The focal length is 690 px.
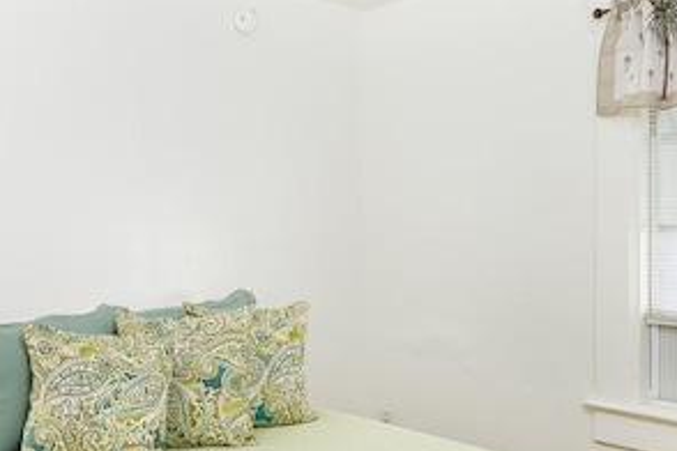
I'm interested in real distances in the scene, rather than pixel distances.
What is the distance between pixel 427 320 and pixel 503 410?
1.74ft

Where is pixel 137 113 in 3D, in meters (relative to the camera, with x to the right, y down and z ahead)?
(-0.81, -0.45, 2.71)

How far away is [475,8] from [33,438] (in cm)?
260

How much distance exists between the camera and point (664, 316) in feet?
9.21

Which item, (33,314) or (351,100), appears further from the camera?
(351,100)

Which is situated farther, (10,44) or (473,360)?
(473,360)

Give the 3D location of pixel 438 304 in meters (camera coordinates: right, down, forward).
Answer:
(0.45, 0.38, 3.38)

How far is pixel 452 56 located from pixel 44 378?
2.34m

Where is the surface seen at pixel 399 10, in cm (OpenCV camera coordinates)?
(27, -105, 358)

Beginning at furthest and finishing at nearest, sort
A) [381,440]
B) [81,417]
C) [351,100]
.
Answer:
[351,100]
[381,440]
[81,417]

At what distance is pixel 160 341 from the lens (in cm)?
224

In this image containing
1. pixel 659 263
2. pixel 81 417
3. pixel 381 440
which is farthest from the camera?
pixel 659 263

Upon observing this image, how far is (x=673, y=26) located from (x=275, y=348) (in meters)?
1.79

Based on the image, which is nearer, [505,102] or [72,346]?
[72,346]

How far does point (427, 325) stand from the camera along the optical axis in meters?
3.42

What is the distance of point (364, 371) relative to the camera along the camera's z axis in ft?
11.9

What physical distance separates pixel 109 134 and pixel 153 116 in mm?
228

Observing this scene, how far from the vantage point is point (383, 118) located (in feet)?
11.9

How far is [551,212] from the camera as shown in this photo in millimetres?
3056

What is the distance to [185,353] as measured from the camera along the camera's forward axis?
223 centimetres

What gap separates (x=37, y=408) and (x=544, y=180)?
86.4 inches

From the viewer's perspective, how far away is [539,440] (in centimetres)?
304

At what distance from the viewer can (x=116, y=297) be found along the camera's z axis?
2604 millimetres
